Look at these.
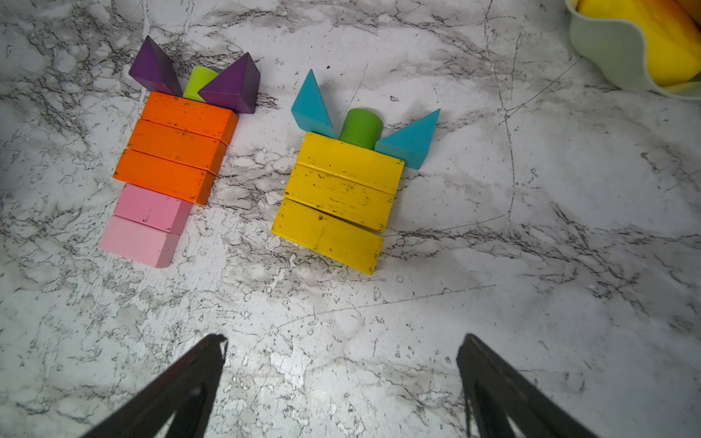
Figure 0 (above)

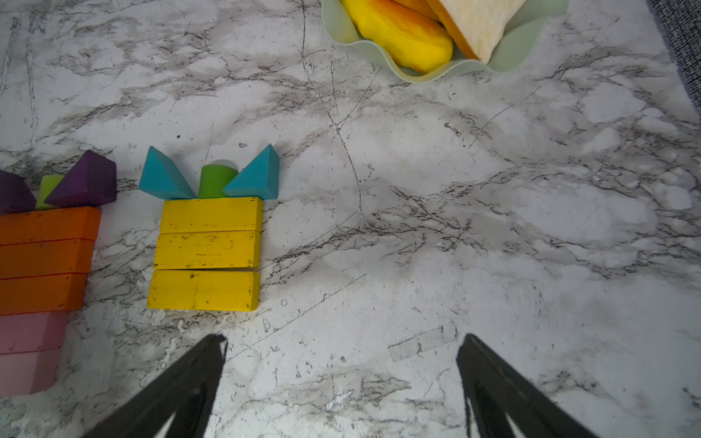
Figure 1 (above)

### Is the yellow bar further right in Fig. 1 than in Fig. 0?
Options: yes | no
no

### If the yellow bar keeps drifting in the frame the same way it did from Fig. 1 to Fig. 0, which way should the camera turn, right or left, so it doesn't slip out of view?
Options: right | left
right

